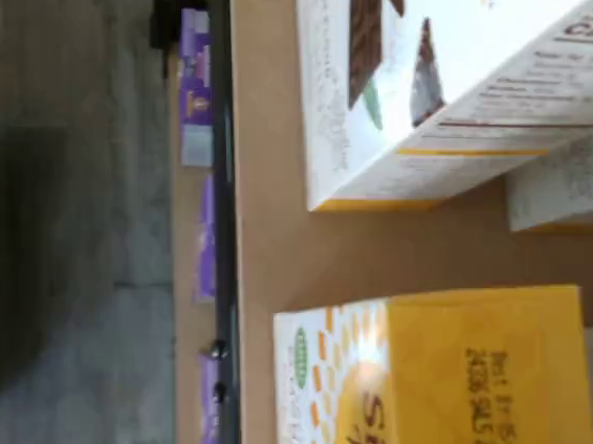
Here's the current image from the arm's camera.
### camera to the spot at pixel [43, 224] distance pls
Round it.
94 centimeters.

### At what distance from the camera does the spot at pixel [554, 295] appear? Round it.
14 centimeters.

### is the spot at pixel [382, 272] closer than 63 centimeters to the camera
Yes.

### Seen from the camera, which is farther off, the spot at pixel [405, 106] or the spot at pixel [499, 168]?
The spot at pixel [499, 168].

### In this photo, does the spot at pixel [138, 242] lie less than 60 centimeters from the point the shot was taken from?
No.

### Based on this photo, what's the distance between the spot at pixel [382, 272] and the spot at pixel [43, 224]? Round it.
79 centimeters.

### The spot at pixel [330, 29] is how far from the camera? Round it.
23 centimeters.

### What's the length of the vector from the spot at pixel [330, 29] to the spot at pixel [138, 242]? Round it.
79 centimeters.

